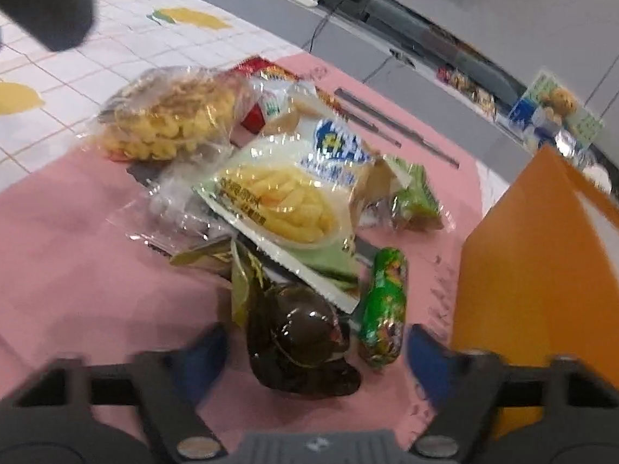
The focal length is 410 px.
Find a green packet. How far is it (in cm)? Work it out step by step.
Position in the image: (385, 308)
Opposite edges: (363, 305), (406, 311)
Size in pixels = √((406 − 363)² + (311 − 305)²) = 43 px
Physical size ≈ 2.2 cm
Depth = focal length × physical size / size in pixels = 410 × 2.2 / 43 = 21.0 cm
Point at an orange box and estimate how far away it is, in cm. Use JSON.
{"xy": [542, 260], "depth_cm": 18.5}
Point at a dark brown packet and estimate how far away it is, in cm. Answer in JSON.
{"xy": [299, 340], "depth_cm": 12.5}
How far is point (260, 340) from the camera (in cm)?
13.1
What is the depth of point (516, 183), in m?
0.29
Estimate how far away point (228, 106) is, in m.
0.23
